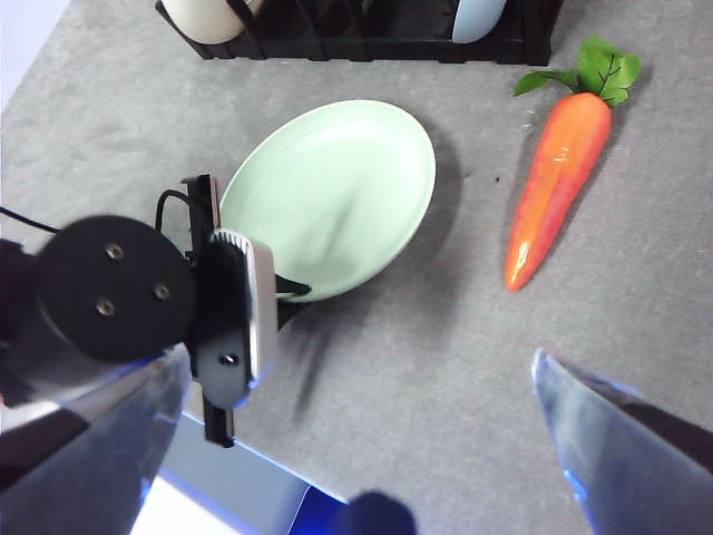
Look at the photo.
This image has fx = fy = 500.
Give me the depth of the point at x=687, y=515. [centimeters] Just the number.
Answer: 7.8
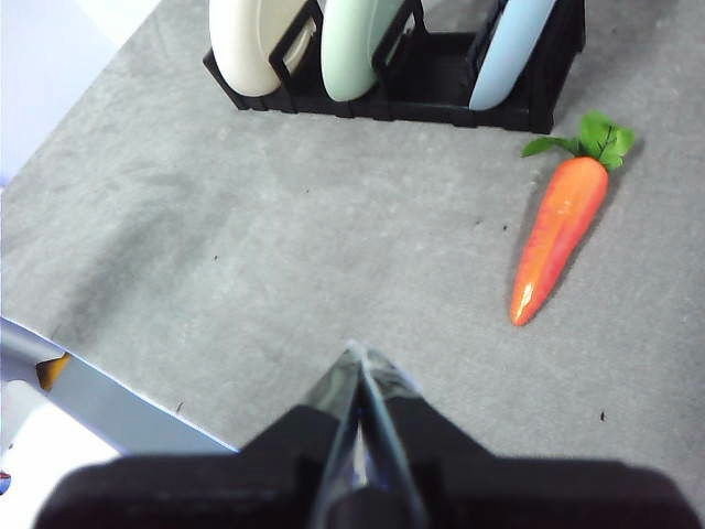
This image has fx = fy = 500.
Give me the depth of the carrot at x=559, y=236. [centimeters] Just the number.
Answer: 37.1
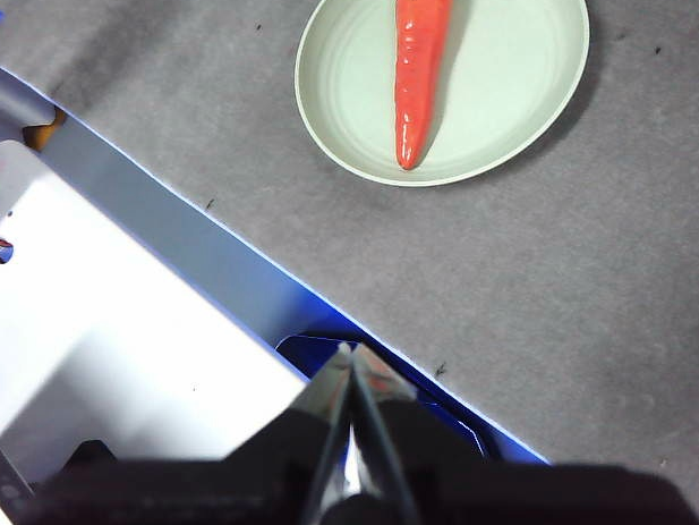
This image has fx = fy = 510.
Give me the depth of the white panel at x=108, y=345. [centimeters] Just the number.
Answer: 39.9
